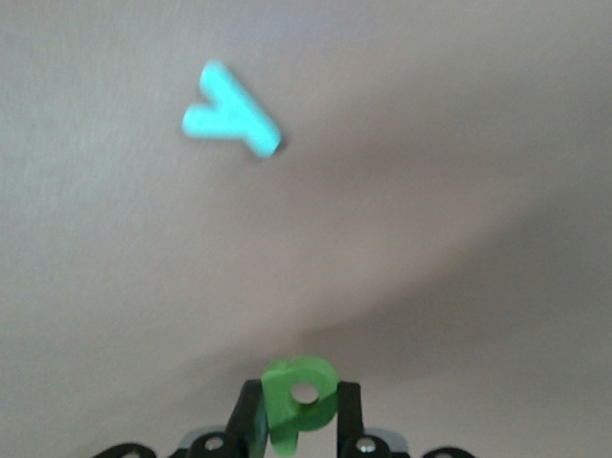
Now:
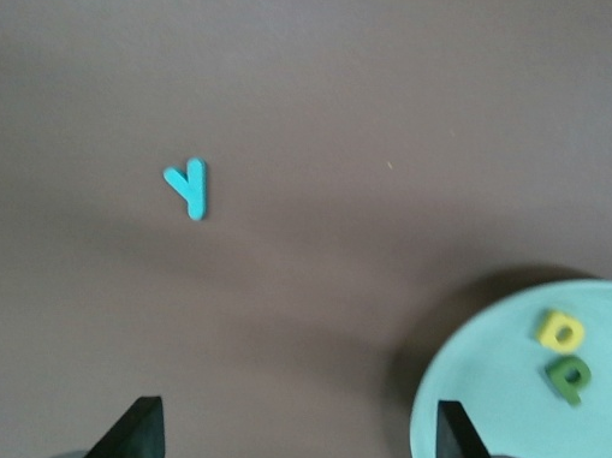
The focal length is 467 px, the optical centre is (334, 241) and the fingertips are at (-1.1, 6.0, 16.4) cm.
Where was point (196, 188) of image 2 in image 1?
[239, 106]
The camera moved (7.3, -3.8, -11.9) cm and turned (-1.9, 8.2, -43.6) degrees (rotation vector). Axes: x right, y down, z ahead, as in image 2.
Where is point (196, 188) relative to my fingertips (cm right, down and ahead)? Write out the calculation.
In image 1: (239, 106)
Lens distortion: small
Corrected for the turn = (239, 106) rotated by (1.9, -8.2, 43.6) degrees = (303, 33)
Shift in y = 33 - 188 = -155 px
Pixels from centre = 33 - 241 = -208 px
Depth = (focal length × move down - pixels from centre × move ahead) / shift = (467 × (-3.8) - (-208) × (-11.9)) / (-155) = (-1774.6 - 2475.2) / (-155) = -4249.8 / (-155) = 27.4 cm
Right of the camera = (x - centre x) × depth / focal length = (196 - 334) × 27.4 / 467 = -8.1 cm
Down from the camera = (y - centre y) × depth / focal length = (188 - 241) × 27.4 / 467 = -3.1 cm
From the fingertips = (right, down, depth) - fingertips = (-8.1, -3.1, 27.4) - (-1.1, 6.0, 16.4) = (-7.0, -9.1, 11.0) cm
Is that point where the fingertips would close? no
